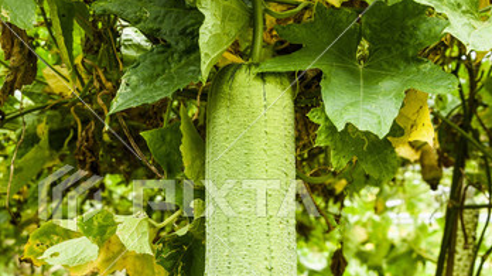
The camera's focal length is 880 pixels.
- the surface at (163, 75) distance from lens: 84.4 centimetres
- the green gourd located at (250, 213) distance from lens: 79.3 centimetres
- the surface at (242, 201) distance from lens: 79.7 centimetres
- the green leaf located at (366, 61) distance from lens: 83.4 centimetres
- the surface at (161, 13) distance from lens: 86.9 centimetres
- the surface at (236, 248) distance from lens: 79.4 centimetres
